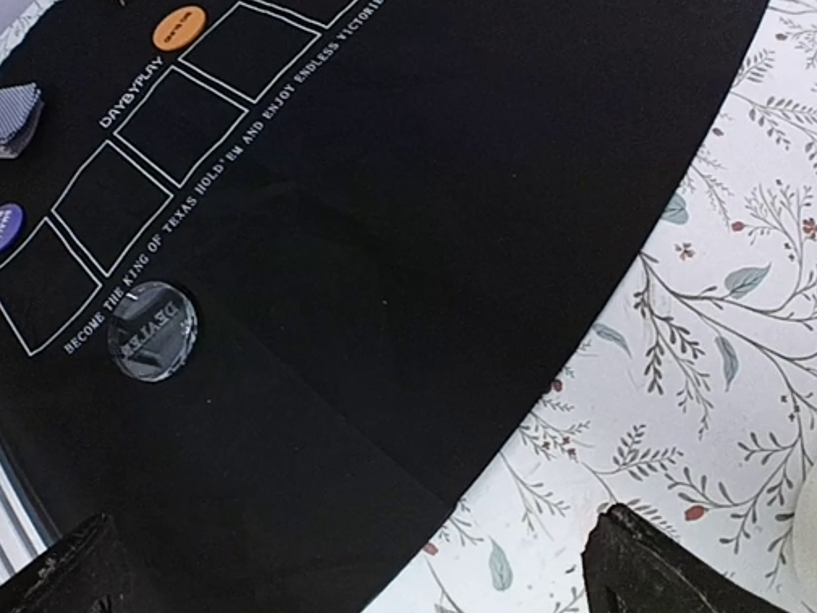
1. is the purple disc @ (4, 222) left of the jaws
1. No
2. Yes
2
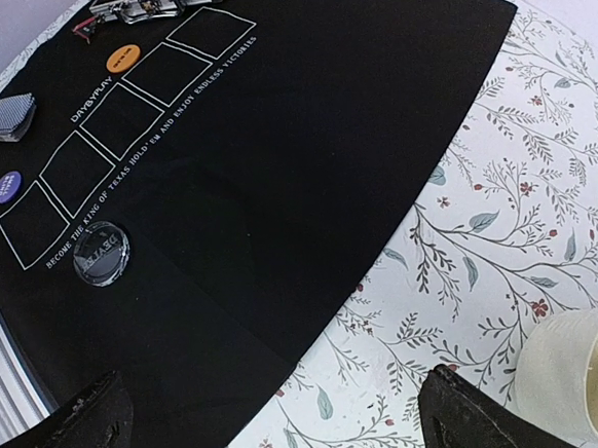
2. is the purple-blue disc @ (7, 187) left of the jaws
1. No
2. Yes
2
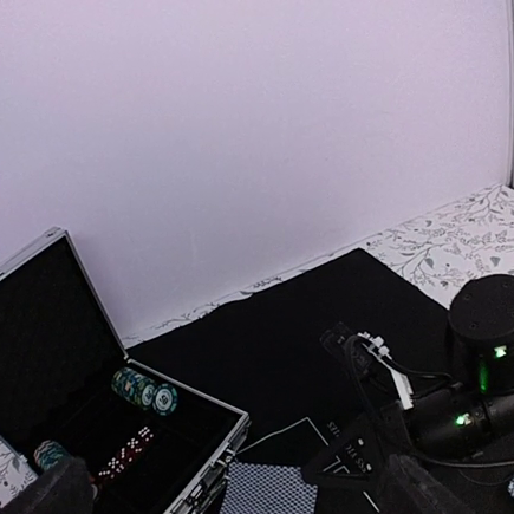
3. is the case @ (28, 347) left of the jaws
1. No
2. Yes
2
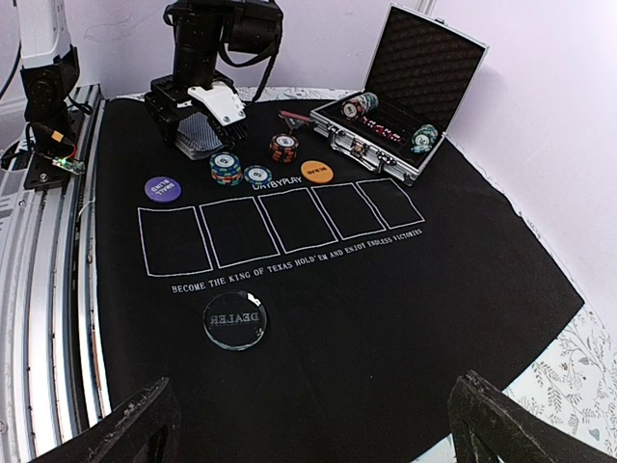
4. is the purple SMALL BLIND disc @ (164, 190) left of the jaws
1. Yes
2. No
1
